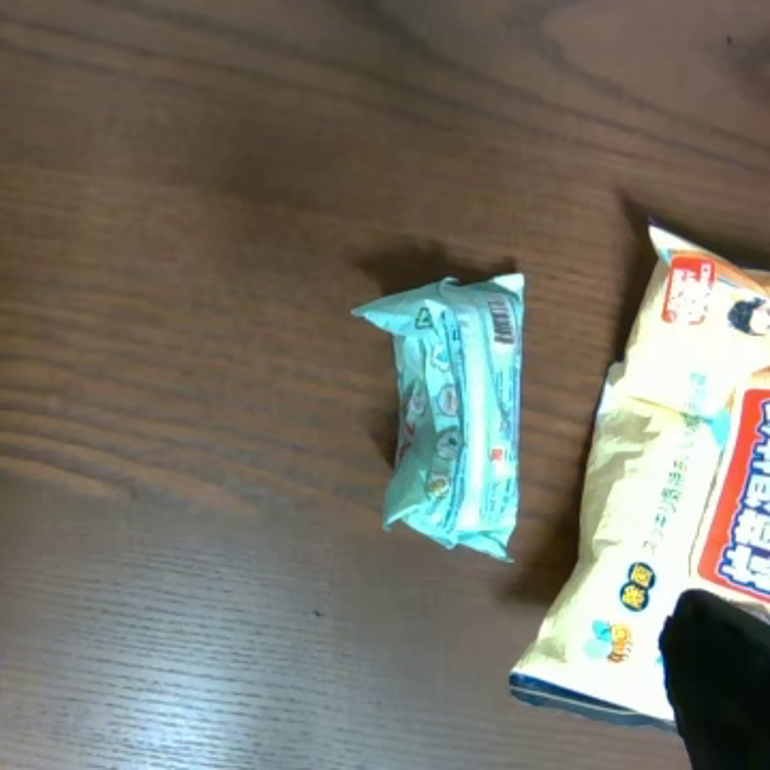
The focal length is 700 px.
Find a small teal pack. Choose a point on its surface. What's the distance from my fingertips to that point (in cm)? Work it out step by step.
Where the fingertips would meet: at (315, 632), depth ≈ 9.5 cm
Small teal pack: at (452, 321), depth ≈ 28.1 cm
Forward = object depth − fingertip depth = 28.1 − 9.5 = 18.6 cm
Right of the fingertips ≈ 5.3 cm
Down from the fingertips ≈ -6.0 cm
Distance = √(forward² + right² + down²) = √(18.6² + 5.3² + (-6.0)²) = 20.2 cm
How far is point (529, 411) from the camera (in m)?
0.324
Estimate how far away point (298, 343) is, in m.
0.320
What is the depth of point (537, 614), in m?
0.319
